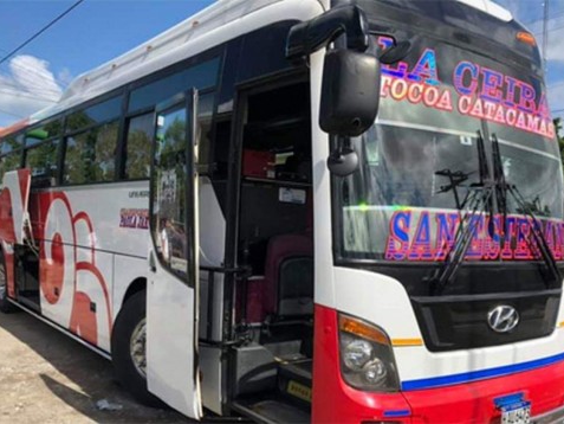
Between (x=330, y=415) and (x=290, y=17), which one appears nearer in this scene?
(x=330, y=415)

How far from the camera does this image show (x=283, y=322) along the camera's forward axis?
4.60 meters

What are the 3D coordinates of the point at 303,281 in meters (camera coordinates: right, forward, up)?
(0.17, 4.74, -0.56)

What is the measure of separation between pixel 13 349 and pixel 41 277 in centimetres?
102

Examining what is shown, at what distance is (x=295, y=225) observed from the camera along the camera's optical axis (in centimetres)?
497

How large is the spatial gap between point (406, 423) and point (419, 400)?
0.50 feet

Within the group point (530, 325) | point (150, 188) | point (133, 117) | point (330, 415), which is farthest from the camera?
point (133, 117)

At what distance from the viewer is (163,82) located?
214 inches

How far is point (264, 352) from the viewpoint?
14.3 feet

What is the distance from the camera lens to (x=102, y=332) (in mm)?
6206

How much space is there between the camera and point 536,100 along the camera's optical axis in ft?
14.3

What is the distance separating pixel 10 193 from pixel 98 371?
407cm

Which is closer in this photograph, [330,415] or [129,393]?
[330,415]

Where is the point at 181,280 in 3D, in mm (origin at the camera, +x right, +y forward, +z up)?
(-739, 4289, -500)

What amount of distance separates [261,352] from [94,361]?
3582 mm

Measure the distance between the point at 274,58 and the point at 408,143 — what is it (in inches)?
43.6

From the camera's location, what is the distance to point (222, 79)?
447 cm

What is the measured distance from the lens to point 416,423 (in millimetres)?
3222

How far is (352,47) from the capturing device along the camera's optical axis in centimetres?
312

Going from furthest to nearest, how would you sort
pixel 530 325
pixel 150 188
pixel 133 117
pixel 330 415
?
1. pixel 133 117
2. pixel 150 188
3. pixel 530 325
4. pixel 330 415

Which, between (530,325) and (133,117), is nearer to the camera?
(530,325)

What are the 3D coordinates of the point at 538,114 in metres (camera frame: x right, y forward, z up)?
(1.93, 4.34, 0.73)

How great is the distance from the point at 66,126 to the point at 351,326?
18.6ft
